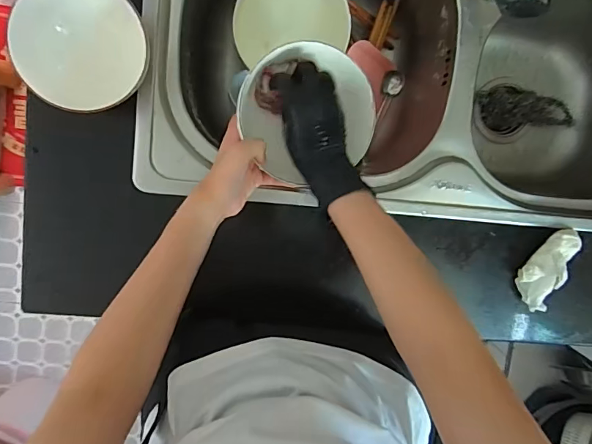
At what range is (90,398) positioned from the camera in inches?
13.87

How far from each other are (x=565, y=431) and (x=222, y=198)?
123.3 cm

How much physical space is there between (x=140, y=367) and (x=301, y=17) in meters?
0.487

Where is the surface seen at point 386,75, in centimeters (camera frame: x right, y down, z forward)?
(14.2, -23.1, 66.0)

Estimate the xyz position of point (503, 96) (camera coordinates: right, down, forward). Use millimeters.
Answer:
(335, -205, 680)

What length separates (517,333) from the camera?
589mm

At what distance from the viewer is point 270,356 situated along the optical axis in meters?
0.434

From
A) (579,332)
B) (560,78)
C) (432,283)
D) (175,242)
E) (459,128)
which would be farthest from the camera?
(560,78)

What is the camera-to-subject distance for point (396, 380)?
45.3 centimetres

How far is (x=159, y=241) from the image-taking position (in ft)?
1.396

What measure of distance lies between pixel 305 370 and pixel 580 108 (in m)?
0.606

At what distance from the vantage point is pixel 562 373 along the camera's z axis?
1.208m

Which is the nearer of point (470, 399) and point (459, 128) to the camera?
point (470, 399)

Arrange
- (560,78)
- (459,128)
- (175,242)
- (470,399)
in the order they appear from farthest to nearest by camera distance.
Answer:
1. (560,78)
2. (459,128)
3. (175,242)
4. (470,399)

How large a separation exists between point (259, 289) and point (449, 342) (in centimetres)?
33.2

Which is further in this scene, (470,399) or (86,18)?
(86,18)

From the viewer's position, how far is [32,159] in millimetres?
491

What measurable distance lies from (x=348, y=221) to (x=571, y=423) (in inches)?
46.68

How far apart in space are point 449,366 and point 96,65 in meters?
0.437

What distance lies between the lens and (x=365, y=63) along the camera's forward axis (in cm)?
61.4

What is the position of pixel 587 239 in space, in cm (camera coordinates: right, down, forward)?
(37.5, 2.0, 55.4)

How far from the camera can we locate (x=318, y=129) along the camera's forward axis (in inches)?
17.45

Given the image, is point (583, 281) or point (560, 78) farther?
point (560, 78)
